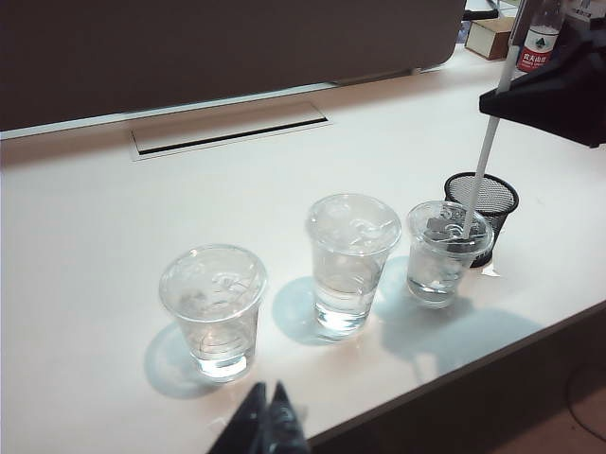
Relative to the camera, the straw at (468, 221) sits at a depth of 17.7 inches.
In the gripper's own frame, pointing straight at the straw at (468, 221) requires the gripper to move down.
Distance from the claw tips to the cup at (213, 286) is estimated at 12.0 inches.
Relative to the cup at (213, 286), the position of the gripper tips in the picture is lower.
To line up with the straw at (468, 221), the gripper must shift right.
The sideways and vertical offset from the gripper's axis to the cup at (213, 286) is 3.2 inches to the left and 6.1 inches down.
